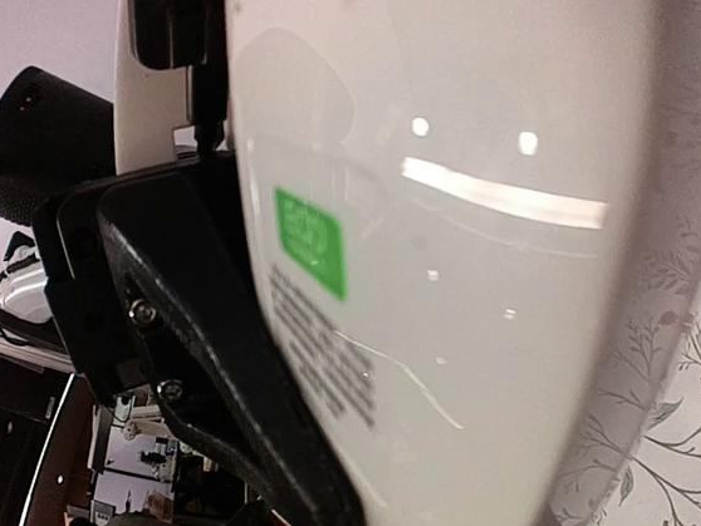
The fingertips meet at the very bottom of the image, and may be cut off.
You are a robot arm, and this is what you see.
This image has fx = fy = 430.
What left-right shift would put the TCP in line with the green sticker seen at (309, 241)?
0.8 cm left.
Determine the vertical component, in the gripper camera image, of the green sticker seen at (309, 241)'s offset from the gripper's pointing line.
7.5 cm up.
From the camera, how far is the green sticker seen at (309, 241)?
3.9 cm.
